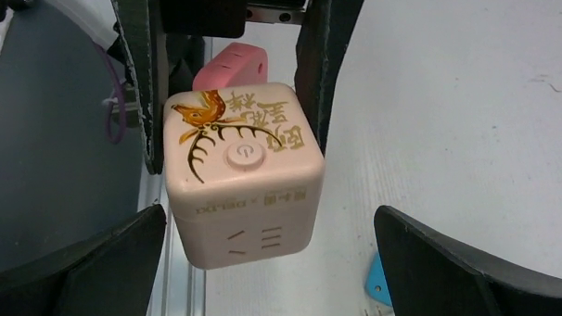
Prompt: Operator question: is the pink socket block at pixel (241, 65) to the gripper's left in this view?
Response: Yes

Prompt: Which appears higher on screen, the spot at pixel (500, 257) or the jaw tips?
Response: The jaw tips are higher in the picture.

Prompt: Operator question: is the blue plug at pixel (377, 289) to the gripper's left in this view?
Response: No

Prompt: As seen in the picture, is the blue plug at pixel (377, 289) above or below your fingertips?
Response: In the picture, the blue plug at pixel (377, 289) is below the fingertips.

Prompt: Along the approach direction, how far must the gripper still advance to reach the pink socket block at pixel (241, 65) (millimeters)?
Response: Along where the gripper points, the separation between its tips and the pink socket block at pixel (241, 65) is 72 millimeters.

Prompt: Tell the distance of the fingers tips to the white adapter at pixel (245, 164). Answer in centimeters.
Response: Distance from the claw tips to the white adapter at pixel (245, 164) is estimated at 3.5 centimeters.

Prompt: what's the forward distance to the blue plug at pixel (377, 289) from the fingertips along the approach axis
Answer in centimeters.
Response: Looking down the gripper's axis, the fingertips are behind the blue plug at pixel (377, 289) by 6.1 centimeters.

